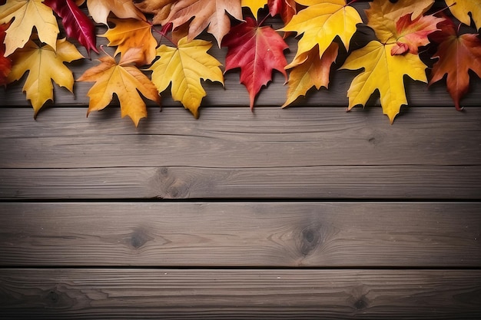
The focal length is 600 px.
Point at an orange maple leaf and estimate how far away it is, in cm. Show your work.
Location: (120, 85)
Edge pixels: (87, 70), (159, 103)
Span in the image = sqrt((159 - 87)^2 + (103 - 70)^2) = 79 px
Physical span: about 9.1 cm
Distance = focal length * physical span / span in the image = 600 * 9.1 / 79 = 69.1 cm
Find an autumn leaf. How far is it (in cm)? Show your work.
Location: (254, 54)
Edge pixels: (247, 18), (252, 109)
Span in the image = sqrt((252 - 247)^2 + (109 - 18)^2) = 91 px
Physical span: about 10.6 cm
Distance = focal length * physical span / span in the image = 600 * 10.6 / 91 = 69.9 cm
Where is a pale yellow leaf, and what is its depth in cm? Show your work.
Location: (186, 71)
Edge pixels: (180, 39), (195, 117)
Span in the image = sqrt((195 - 180)^2 + (117 - 39)^2) = 79 px
Physical span: about 9.1 cm
Distance = focal length * physical span / span in the image = 600 * 9.1 / 79 = 69.1 cm
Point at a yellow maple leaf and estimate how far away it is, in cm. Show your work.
Location: (382, 76)
Edge pixels: (340, 68), (425, 74)
Span in the image = sqrt((425 - 340)^2 + (74 - 68)^2) = 85 px
Physical span: about 9.7 cm
Distance = focal length * physical span / span in the image = 600 * 9.7 / 85 = 68.5 cm
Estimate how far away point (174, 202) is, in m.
0.718
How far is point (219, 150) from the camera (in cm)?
71.7
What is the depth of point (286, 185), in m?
0.715
